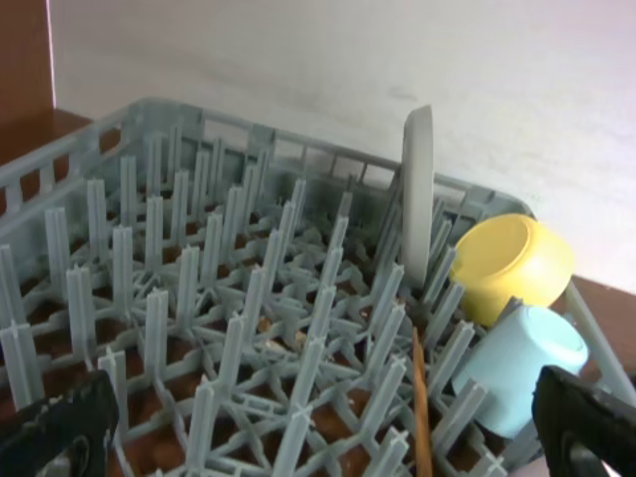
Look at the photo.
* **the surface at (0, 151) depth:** 55.3 centimetres
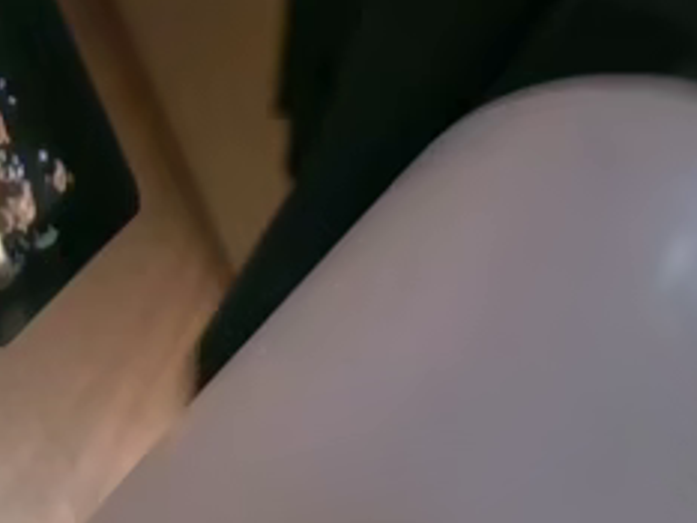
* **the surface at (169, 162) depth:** 91.4 centimetres
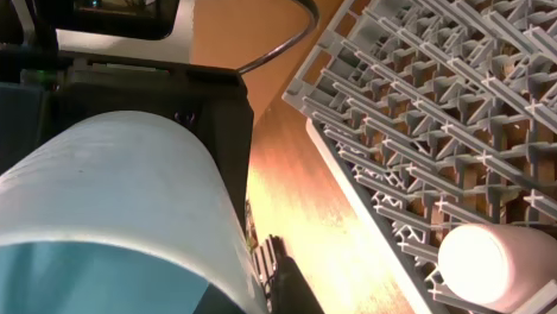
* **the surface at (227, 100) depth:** 15.1 centimetres
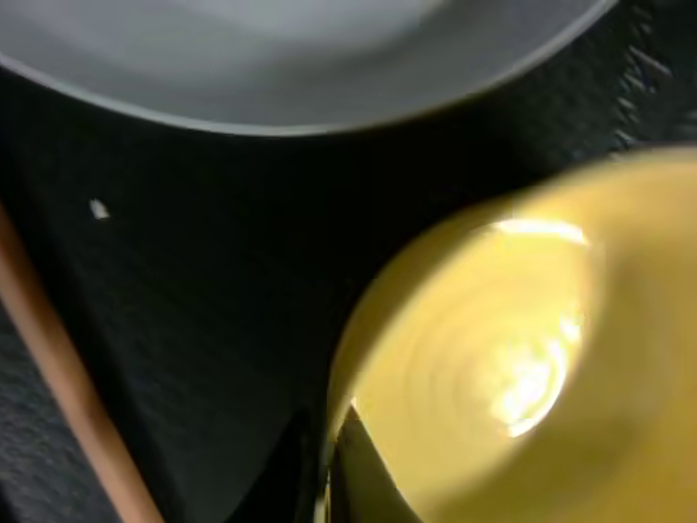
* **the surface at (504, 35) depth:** 11.2 centimetres
